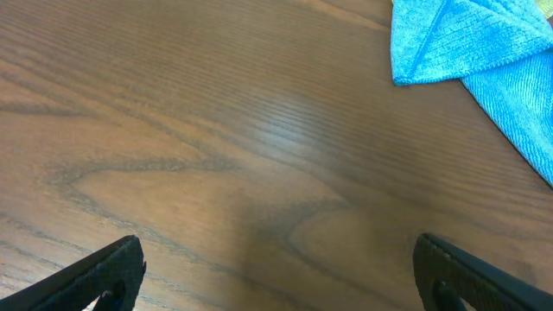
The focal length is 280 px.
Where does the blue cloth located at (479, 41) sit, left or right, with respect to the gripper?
right
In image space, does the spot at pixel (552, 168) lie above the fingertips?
yes
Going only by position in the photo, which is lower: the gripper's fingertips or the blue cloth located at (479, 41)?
the gripper's fingertips
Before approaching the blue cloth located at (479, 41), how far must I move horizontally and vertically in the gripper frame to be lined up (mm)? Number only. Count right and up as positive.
(178, 60)
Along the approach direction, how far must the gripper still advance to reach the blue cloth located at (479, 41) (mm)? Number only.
191
